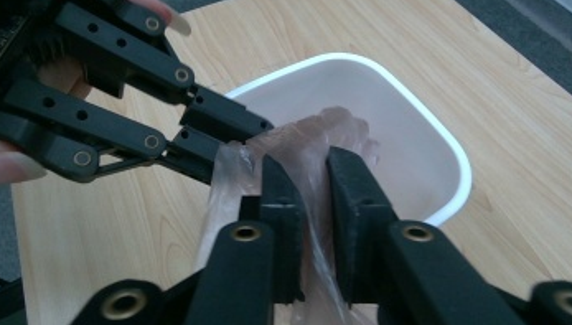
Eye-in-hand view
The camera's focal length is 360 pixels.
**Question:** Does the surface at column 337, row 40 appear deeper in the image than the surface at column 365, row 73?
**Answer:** Yes

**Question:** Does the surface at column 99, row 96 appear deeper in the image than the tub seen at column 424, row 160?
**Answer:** Yes

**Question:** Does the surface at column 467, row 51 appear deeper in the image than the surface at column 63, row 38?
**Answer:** Yes

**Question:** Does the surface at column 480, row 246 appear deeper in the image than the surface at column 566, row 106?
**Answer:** No

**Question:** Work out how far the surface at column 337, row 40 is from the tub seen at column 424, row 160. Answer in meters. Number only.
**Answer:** 0.290

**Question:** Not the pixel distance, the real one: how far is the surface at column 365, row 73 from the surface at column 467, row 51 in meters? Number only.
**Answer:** 0.298

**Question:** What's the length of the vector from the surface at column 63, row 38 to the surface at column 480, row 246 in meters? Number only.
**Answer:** 0.349

